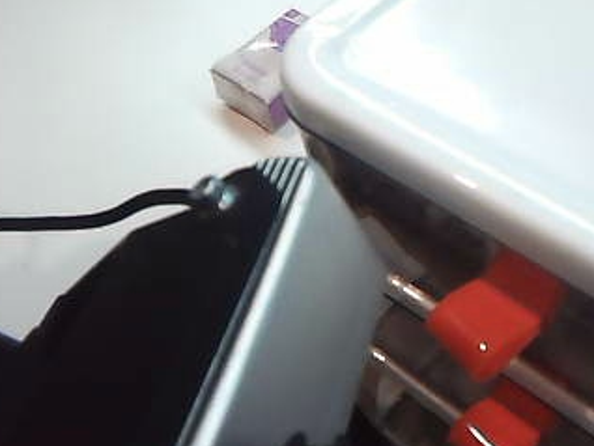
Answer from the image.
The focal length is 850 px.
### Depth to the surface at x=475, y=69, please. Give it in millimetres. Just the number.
164

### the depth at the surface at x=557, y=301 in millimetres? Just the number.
153

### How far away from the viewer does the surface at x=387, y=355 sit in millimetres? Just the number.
241

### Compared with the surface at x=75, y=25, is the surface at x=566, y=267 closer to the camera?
yes

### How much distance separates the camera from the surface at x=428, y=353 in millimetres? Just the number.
222

